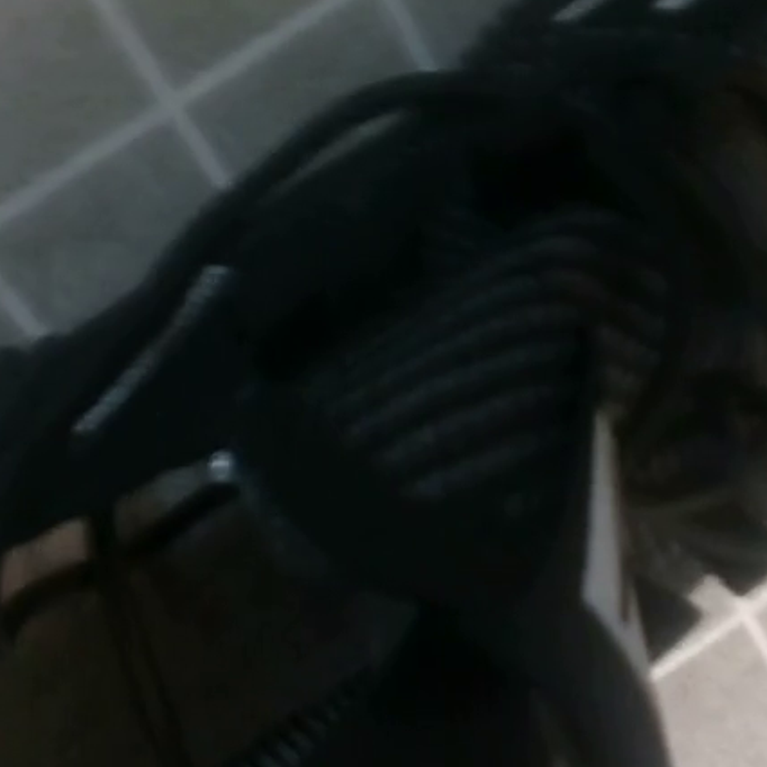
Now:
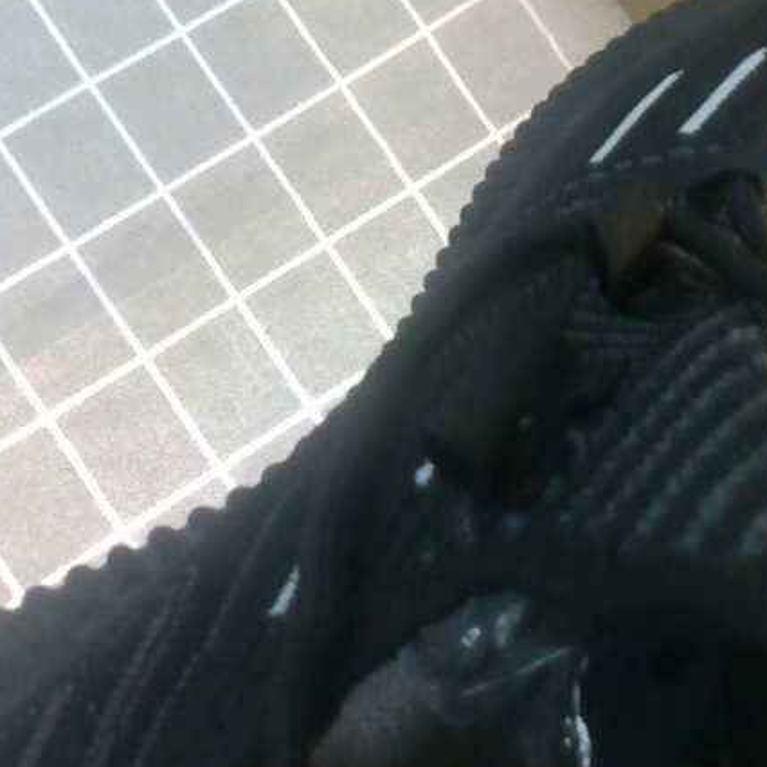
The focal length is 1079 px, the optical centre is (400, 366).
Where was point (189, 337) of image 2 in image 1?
out of view
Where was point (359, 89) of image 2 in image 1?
out of view
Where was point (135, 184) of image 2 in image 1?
out of view
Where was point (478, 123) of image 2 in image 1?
out of view
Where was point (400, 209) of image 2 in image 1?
out of view
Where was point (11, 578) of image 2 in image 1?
out of view
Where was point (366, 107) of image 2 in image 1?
out of view
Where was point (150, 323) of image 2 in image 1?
out of view
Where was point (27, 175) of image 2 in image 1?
out of view
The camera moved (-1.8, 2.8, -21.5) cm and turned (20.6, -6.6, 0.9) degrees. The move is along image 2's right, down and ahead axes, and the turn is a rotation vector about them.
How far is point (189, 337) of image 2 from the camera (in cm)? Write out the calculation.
Same point in image 1: out of view, so can't triangulate
Depth: about 39.0 cm
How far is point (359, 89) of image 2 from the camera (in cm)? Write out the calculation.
Same point in image 1: out of view, so can't triangulate
Depth: about 41.2 cm
